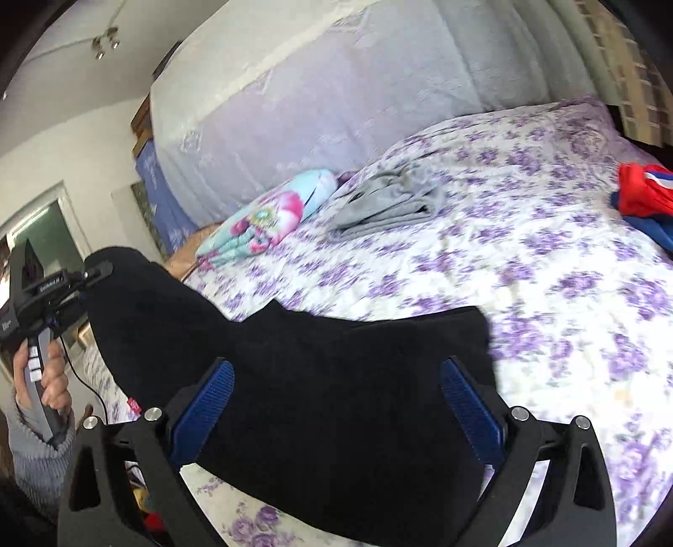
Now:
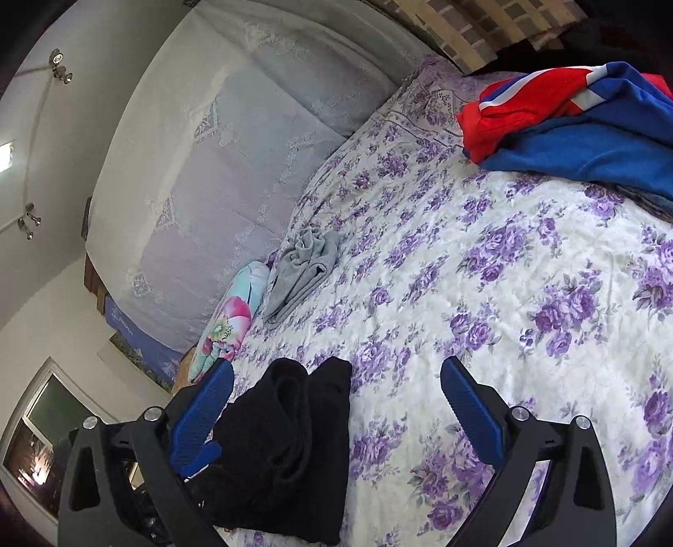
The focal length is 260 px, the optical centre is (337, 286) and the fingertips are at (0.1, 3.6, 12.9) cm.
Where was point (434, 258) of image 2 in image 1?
[589, 268]
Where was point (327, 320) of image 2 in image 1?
[433, 264]
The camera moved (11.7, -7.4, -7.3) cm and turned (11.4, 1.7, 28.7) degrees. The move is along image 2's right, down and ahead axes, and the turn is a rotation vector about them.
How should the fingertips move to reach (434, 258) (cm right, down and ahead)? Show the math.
Same point in image 1: (589, 268)
Lens distortion: too large to triangulate
Depth ≈ 26.5 cm
Right of the camera ≈ 10.5 cm
Down from the camera ≈ -3.0 cm
From the fingertips = (right, down, depth) − fingertips = (10.5, -3.0, 26.5) − (0.1, 3.6, 12.9) = (10.4, -6.6, 13.6) cm
Would the fingertips close on that exact spot? no
